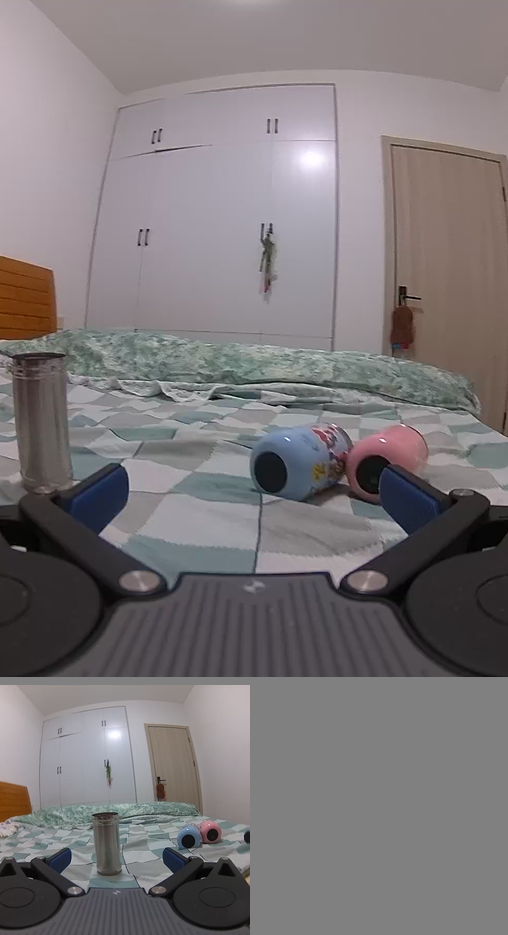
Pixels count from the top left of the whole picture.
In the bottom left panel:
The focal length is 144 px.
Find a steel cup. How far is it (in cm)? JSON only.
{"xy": [107, 843], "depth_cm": 31.7}
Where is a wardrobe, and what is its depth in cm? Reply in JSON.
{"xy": [87, 758], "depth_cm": 234.1}
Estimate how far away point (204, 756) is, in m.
2.047
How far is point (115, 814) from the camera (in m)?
0.326
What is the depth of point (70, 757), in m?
2.347
